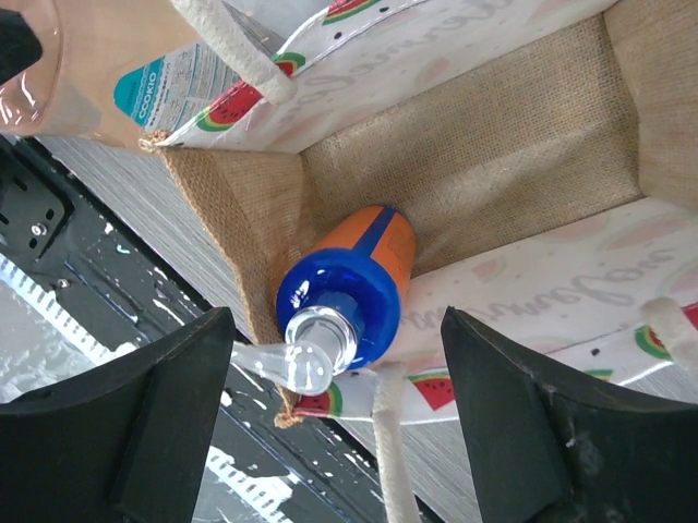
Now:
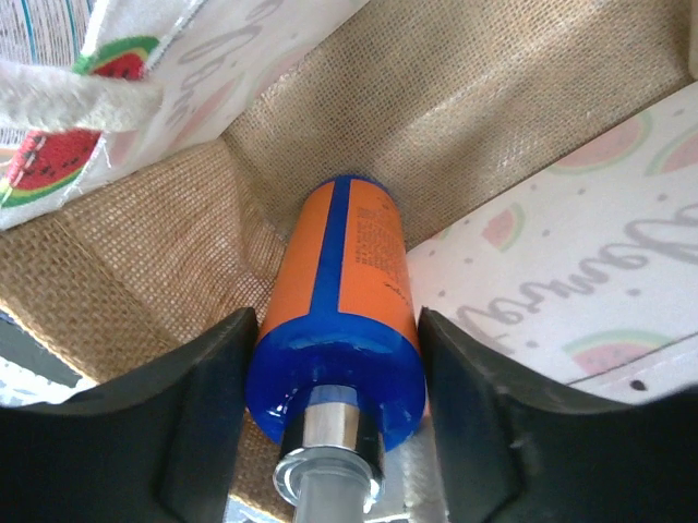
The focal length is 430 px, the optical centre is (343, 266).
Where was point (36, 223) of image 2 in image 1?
[196, 150]
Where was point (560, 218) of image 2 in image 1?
[530, 269]
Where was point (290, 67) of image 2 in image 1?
[363, 118]
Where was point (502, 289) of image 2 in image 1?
[475, 304]
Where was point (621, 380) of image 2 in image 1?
hidden
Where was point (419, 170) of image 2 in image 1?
[436, 216]
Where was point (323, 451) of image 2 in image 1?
[333, 313]
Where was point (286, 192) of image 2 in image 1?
[333, 208]
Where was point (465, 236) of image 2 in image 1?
[459, 272]
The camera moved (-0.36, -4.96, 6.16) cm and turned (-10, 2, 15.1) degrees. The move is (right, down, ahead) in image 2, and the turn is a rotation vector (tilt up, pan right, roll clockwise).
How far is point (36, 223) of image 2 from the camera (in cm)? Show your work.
In image 1: (196, 150)
Lens distortion: small
Without the rotation = (196, 150) rotated by (10, -2, -15.1) degrees = (133, 112)
Parallax in y = 112 - 223 = -111 px
Pixels from centre = 112 - 266 = -154 px
Depth = (focal length * move down - pixels from centre * move ahead) / parallax = (430 * (-4.96) - (-154) * 6.16) / (-111) = (-2132.8 - (-948.64)) / (-111) = -1184.16 / (-111) = 10.7 cm
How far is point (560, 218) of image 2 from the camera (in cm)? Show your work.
In image 1: (530, 269)
Lens distortion: small
Without the rotation = (530, 269) rotated by (10, -2, -15.1) degrees = (501, 147)
Parallax in y = 147 - 218 = -71 px
Pixels from centre = 147 - 266 = -119 px
Depth = (focal length * move down - pixels from centre * move ahead) / parallax = (430 * (-4.96) - (-119) * 6.16) / (-71) = (-2132.8 - (-733.04)) / (-71) = -1399.76 / (-71) = 19.7 cm
